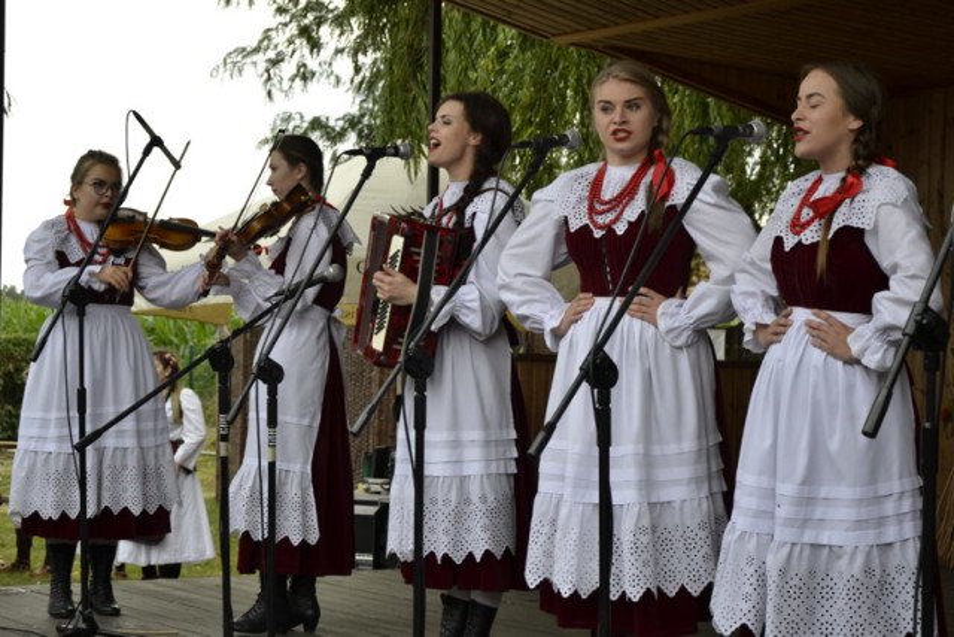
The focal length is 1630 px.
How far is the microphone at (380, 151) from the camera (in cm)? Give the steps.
Opposite edges: (340, 153), (412, 152)
Physical size parallel to the image plane ≈ 22.9 cm
Size in the image = √((412 - 340)² + (153 - 152)²) = 72 px
Depth = focal length × physical size / size in the image = 1630 × 22.9 / 72 = 518.4 cm
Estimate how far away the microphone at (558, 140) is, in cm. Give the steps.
Opposite edges: (512, 148), (579, 131)
Physical size parallel to the image plane ≈ 19.6 cm
Size in the image = √((579 - 512)² + (148 - 131)²) = 69 px
Depth = focal length × physical size / size in the image = 1630 × 19.6 / 69 = 463.0 cm
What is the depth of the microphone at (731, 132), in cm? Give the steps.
Opposite edges: (687, 132), (767, 131)
Physical size parallel to the image plane ≈ 20.5 cm
Size in the image = √((767 - 687)² + (132 - 131)²) = 80 px
Depth = focal length × physical size / size in the image = 1630 × 20.5 / 80 = 417.7 cm
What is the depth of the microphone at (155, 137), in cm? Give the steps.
Opposite edges: (131, 111), (180, 168)
Physical size parallel to the image plane ≈ 26.8 cm
Size in the image = √((180 - 131)² + (168 - 111)²) = 75 px
Depth = focal length × physical size / size in the image = 1630 × 26.8 / 75 = 582.5 cm
